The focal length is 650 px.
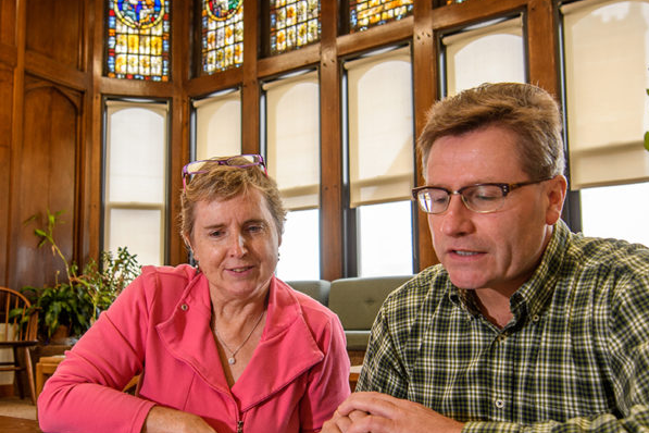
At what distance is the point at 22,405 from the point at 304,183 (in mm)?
3067

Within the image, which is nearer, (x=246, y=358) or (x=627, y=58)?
(x=246, y=358)

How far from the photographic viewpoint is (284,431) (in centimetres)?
135

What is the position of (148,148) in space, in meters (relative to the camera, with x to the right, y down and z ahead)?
(-1.82, -0.70, 6.68)

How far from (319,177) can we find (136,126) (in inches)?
82.1

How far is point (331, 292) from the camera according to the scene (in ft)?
17.5

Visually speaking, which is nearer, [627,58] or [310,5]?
[627,58]

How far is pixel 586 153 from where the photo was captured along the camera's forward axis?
4.87 m

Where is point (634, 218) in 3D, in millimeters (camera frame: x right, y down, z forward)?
(2146, 19, 4734)

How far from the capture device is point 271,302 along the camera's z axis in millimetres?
1524

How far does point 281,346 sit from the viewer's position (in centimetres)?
142

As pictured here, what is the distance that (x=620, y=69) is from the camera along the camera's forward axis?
190 inches

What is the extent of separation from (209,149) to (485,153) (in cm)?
572

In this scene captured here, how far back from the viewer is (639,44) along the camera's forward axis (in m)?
4.78

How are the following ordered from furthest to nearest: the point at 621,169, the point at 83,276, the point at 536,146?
the point at 83,276 > the point at 621,169 > the point at 536,146

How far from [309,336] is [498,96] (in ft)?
2.10

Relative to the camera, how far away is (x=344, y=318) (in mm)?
5172

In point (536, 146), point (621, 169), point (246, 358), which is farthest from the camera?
point (621, 169)

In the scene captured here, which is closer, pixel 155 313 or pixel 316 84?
pixel 155 313

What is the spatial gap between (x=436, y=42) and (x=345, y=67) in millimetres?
884

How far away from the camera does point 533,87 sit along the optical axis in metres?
1.25

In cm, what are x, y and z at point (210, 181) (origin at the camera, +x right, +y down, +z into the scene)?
(-27, -8, 155)

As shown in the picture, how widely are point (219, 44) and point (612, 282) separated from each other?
20.2 ft
